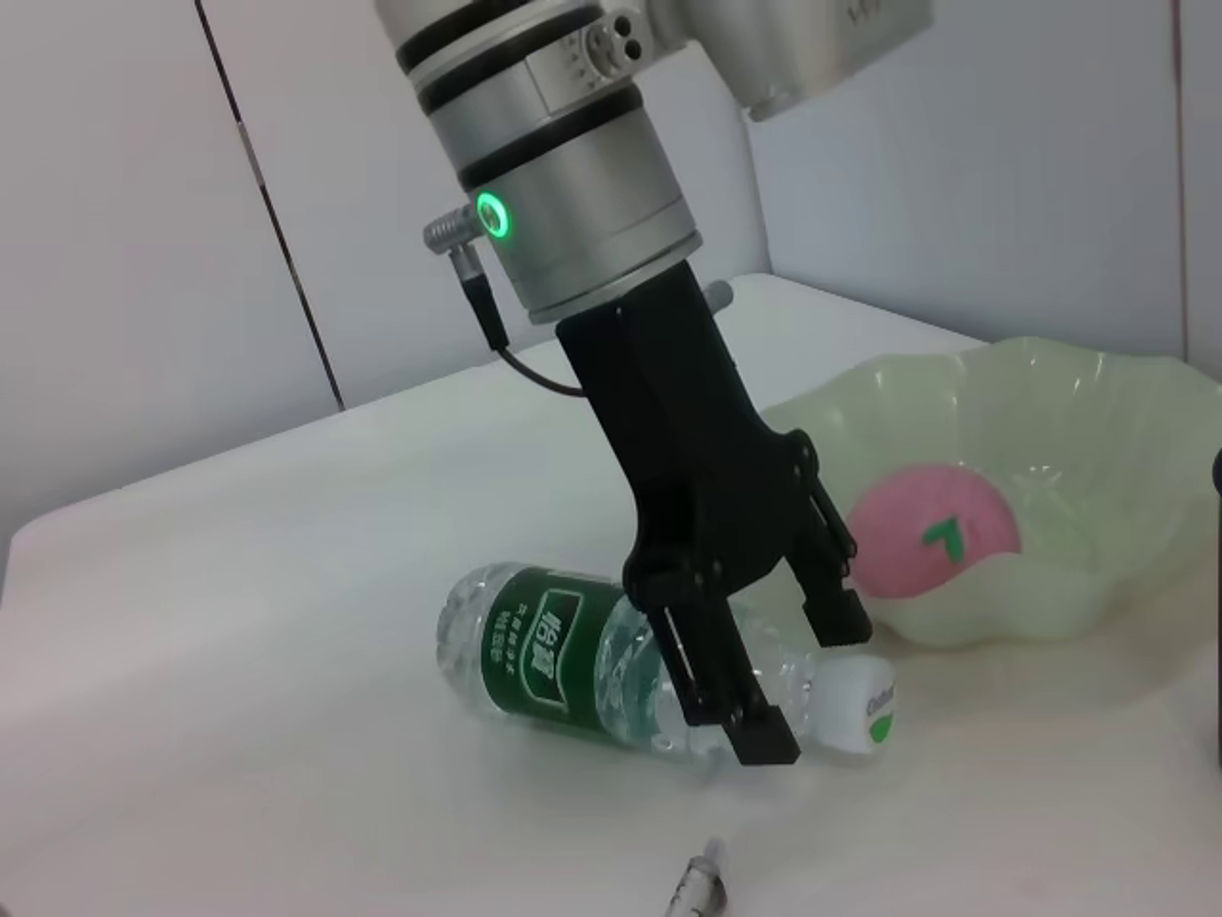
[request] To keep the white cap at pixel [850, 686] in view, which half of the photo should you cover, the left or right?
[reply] left
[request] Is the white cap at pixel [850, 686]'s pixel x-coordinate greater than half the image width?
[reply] yes
